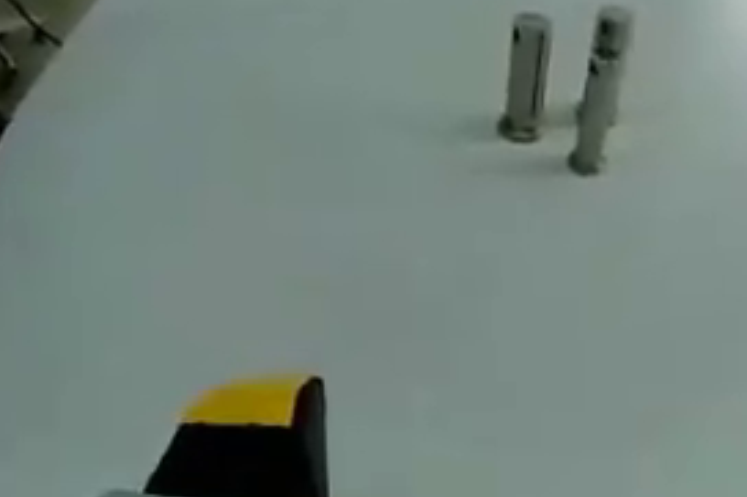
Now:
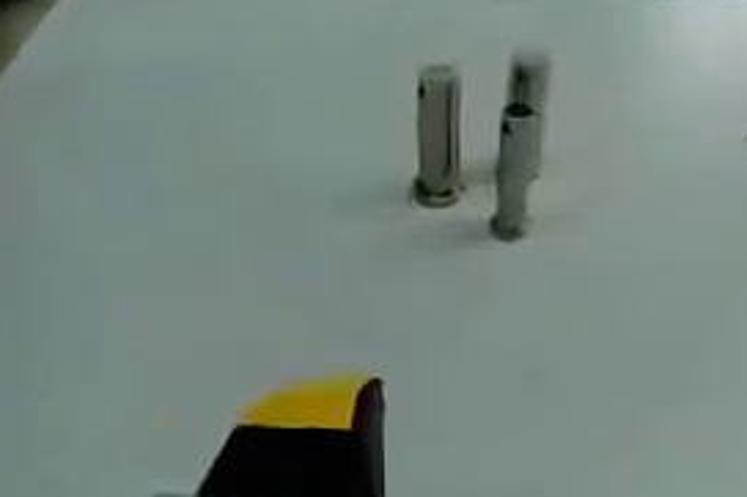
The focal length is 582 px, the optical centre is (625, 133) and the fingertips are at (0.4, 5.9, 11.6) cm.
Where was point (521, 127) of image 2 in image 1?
[606, 71]
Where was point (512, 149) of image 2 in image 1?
[596, 90]
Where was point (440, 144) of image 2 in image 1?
[528, 85]
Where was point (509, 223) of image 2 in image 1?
[586, 160]
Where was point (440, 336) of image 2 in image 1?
[516, 262]
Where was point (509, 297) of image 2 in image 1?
[583, 231]
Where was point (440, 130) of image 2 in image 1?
[530, 72]
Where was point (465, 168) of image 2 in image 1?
[549, 110]
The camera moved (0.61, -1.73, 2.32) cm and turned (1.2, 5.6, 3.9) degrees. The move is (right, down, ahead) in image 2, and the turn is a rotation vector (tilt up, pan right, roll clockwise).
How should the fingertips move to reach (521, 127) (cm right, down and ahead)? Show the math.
In image 1: (606, 71)
Lens distortion: small
With the camera's turn undone = (606, 71) rotated by (-1.2, -5.6, -3.9) degrees = (545, 86)
Disparity in y = 86 - 127 = -41 px
Pixels from centre = 86 - 133 = -47 px
Depth = (focal length · move down - pixels from centre · move ahead) / disparity = (582 · (-1.73) - (-47) · 2.32) / (-41) = (-1006.86 - (-109.04)) / (-41) = -897.82 / (-41) = 21.9 cm
Right of the camera = (x - centre x) · depth / focal length = (521 - 625) · 21.9 / 582 = -3.9 cm
Down from the camera = (y - centre y) · depth / focal length = (127 - 133) · 21.9 / 582 = -0.2 cm
Offset = (right, down, depth) - fingertips = (-3.9, -0.2, 21.9) - (0.4, 5.9, 11.6) = (-4.3, -6.1, 10.3) cm
Between the fingers? no
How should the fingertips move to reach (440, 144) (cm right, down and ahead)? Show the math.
In image 1: (528, 85)
Lens distortion: small
With the camera's turn undone = (528, 85) rotated by (-1.2, -5.6, -3.9) degrees = (466, 105)
Disparity in y = 105 - 144 = -39 px
Pixels from centre = 105 - 133 = -28 px
Depth = (focal length · move down - pixels from centre · move ahead) / disparity = (582 · (-1.73) - (-28) · 2.32) / (-39) = (-1006.86 - (-64.96)) / (-39) = -941.9 / (-39) = 24.2 cm
Right of the camera ≈ -8.0 cm
Down from the camera ≈ 0.5 cm
Offset = (right, down, depth) - fingertips = (-8.0, 0.5, 24.2) - (0.4, 5.9, 11.6) = (-8.4, -5.4, 12.6) cm
Between the fingers? no
